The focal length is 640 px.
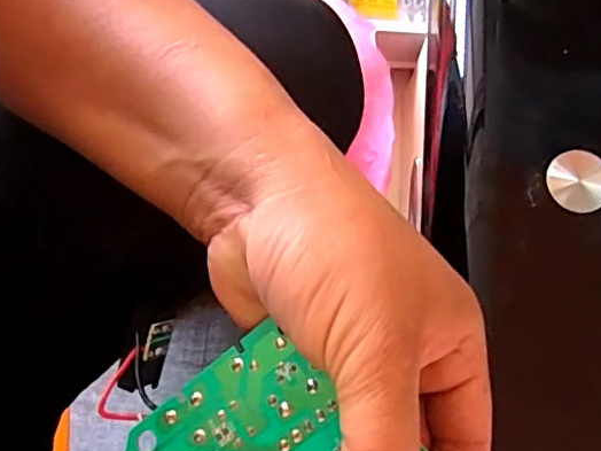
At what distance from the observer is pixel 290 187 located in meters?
0.197

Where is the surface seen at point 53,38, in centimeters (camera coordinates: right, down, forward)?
(-9.0, -6.9, 23.3)

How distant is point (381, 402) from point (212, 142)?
0.316 feet

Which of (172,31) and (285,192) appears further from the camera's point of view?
(172,31)

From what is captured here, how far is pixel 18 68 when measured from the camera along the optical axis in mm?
249

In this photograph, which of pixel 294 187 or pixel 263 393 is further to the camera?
pixel 263 393

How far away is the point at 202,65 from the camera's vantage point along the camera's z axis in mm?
216

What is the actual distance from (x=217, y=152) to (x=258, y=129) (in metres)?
0.016

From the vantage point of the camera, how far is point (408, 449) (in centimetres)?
18.2

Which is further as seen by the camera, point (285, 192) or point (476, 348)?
point (476, 348)

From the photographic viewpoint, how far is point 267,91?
0.693 ft

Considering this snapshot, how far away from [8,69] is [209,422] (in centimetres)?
15.6

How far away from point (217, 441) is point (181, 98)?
0.377 feet

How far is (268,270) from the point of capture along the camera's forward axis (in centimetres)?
19.3

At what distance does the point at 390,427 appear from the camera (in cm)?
18.0

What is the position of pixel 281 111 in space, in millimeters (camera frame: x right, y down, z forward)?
(-6, -37, 209)

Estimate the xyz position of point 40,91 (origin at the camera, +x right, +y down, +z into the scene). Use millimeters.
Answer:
(-100, -52, 248)

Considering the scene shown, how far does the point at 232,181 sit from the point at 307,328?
5.4 cm

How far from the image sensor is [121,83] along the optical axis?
0.228 meters

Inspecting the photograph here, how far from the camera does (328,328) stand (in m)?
0.186
